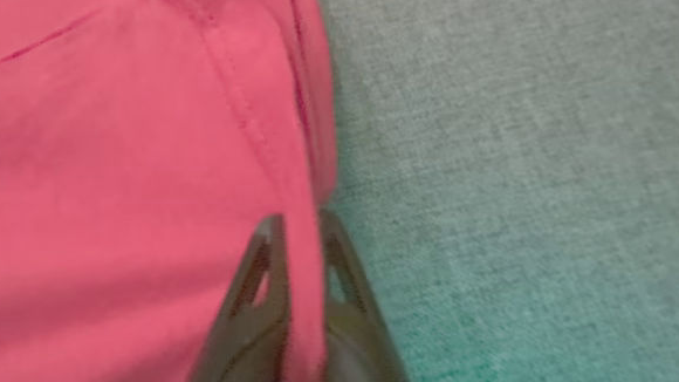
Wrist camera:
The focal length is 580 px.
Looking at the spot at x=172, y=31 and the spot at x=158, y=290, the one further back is the spot at x=172, y=31.
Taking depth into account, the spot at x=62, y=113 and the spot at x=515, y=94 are 10.3cm apart.
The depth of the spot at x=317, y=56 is 13.5cm.
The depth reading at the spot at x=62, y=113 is 12.9cm.
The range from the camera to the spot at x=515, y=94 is 13.0cm.
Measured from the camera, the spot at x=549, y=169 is 12.2cm away.
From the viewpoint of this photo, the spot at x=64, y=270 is 11.3cm away.
